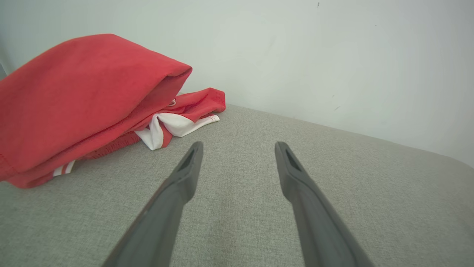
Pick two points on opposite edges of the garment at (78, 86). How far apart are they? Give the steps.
Physical size ≈ 12.2 cm
Opposite edges: (60, 44), (108, 152)
Size in pixels = √((108 − 60)² + (152 − 44)²) = 118 px
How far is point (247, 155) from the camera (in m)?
0.261
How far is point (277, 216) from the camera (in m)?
0.193
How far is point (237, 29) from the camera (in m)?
0.465
